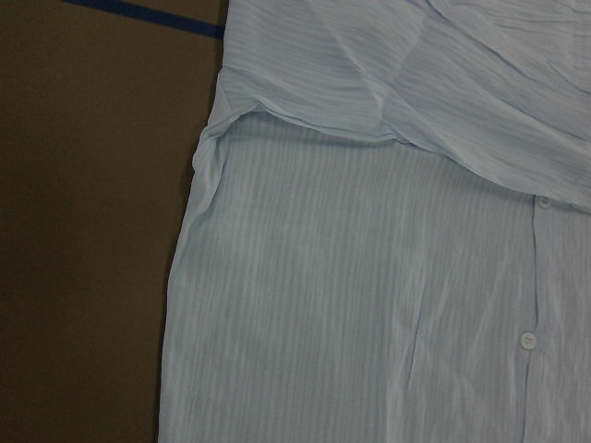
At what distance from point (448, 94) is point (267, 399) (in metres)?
0.256

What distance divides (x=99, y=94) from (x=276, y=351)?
20.0 cm

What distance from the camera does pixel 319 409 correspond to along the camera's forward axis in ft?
0.917

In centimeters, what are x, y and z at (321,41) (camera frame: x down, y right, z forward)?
(-13.2, 1.9, 31.0)

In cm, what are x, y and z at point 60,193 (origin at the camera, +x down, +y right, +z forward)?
(-1.9, -14.4, 26.2)

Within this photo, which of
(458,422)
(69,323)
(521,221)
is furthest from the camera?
(521,221)

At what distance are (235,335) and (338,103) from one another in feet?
0.569

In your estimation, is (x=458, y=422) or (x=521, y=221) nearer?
(x=458, y=422)

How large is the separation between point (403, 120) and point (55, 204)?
0.240 metres

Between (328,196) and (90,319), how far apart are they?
17.0 cm

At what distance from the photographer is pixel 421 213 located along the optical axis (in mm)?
313

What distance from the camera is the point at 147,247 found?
269 millimetres

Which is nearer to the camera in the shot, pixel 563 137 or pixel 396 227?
pixel 396 227

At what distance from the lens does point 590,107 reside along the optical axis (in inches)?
14.05

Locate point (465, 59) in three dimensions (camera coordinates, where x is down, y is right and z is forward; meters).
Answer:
(-0.129, 0.133, 0.336)

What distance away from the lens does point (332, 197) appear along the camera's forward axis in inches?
11.78

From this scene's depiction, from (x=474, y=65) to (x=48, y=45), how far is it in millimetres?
304

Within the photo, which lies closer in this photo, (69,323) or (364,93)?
(69,323)

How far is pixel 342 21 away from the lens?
0.317 metres

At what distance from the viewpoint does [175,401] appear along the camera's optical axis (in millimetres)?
261

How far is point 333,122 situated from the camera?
30.2 centimetres

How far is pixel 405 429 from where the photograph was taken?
29.0 centimetres

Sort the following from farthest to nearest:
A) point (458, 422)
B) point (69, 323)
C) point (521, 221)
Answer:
point (521, 221) → point (458, 422) → point (69, 323)
